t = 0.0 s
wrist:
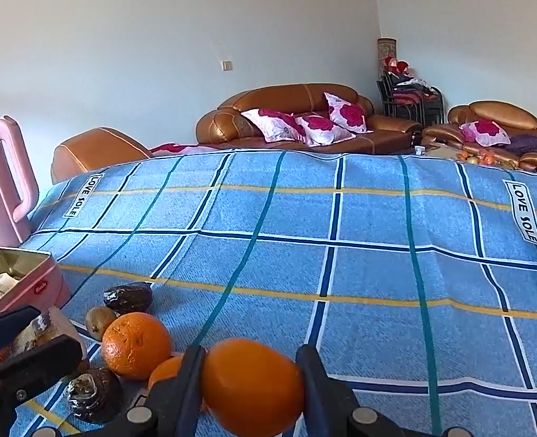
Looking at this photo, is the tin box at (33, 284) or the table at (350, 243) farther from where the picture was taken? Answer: The table
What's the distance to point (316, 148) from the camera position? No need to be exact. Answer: Roughly 2.25 meters
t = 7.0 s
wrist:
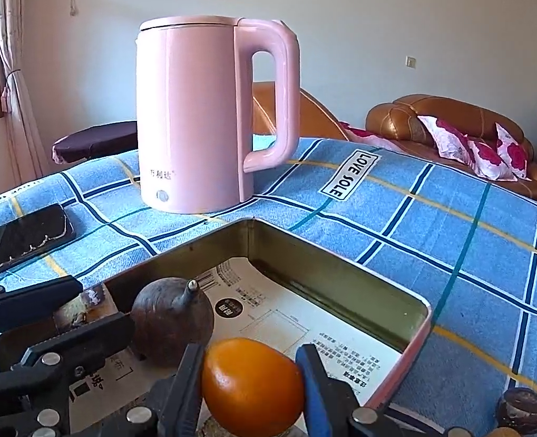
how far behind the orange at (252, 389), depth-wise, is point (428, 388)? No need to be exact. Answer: Roughly 0.07 meters
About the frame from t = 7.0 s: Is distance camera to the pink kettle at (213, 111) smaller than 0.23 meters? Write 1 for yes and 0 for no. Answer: 0
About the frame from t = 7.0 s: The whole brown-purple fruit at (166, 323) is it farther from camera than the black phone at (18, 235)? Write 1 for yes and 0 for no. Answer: 0
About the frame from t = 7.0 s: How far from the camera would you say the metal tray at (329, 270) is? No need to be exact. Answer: Roughly 0.21 meters
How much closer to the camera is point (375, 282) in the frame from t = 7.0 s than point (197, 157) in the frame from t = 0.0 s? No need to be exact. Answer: 0.28 meters
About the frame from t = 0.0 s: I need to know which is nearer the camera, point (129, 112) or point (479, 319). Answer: Point (479, 319)
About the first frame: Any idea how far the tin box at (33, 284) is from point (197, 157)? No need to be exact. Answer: Roughly 0.29 meters
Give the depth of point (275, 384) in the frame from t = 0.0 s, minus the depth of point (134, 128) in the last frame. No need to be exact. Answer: -1.56 meters
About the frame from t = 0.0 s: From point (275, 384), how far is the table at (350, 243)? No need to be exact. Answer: Roughly 0.23 meters
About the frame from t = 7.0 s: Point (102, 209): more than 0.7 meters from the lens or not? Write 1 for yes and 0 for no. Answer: 0
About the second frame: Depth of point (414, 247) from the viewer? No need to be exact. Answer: Roughly 0.28 meters
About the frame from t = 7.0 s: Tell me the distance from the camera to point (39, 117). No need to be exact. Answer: Roughly 1.78 meters
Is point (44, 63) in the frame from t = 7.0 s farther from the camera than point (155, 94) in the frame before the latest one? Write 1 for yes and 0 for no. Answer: 0
